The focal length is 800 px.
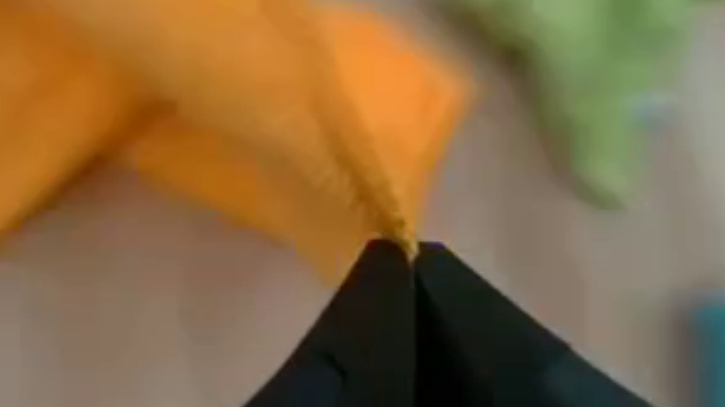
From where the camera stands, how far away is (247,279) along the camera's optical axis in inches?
12.38

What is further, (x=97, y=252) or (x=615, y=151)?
(x=615, y=151)

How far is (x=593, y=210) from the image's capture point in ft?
1.28

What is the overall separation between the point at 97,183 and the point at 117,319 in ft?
0.17

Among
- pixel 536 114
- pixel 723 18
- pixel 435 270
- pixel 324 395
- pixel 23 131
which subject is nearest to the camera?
pixel 324 395

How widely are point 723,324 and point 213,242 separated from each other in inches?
9.48

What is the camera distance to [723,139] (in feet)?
1.44

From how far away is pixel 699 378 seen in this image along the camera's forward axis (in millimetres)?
387

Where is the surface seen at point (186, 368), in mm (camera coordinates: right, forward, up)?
(-65, 296, -60)

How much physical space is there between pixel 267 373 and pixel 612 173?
0.646ft

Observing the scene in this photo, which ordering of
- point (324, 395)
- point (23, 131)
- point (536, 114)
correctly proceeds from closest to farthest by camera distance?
point (324, 395), point (23, 131), point (536, 114)

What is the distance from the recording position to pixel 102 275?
0.29 m

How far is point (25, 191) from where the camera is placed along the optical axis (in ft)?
0.92

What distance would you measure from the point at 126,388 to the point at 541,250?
19.2cm

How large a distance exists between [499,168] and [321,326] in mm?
307

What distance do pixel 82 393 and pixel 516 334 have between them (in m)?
0.24

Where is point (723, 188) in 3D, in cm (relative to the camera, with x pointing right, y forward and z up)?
(19.0, 42.8, 0.8)

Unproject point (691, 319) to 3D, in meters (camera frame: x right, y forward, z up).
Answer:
(0.158, 0.395, -0.055)

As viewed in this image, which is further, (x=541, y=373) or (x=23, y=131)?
(x=23, y=131)

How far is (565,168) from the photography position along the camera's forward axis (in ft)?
1.28

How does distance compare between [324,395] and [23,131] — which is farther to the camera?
[23,131]

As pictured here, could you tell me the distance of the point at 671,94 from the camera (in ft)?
1.42

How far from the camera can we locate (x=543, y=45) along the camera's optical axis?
0.38m
